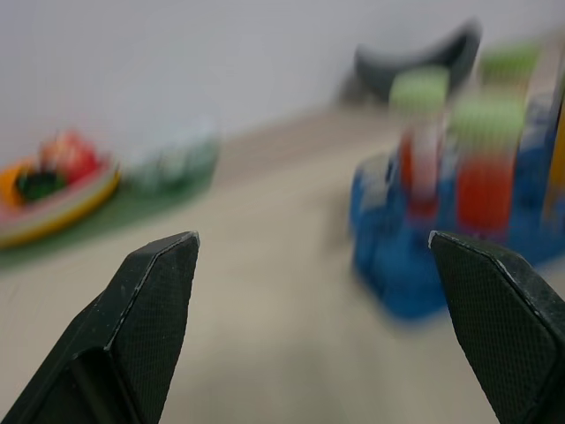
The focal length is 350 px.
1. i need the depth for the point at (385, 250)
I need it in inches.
Estimated at 8.0 inches.
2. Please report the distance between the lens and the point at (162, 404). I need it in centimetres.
Roughly 7.3 centimetres.
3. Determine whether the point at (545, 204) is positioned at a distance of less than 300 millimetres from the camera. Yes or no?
Yes
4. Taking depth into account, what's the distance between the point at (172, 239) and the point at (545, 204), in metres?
Roughly 0.214 metres in a straight line.
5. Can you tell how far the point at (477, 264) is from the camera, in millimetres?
The point at (477, 264) sits about 78 millimetres away.
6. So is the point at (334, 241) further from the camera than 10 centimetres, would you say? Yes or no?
Yes
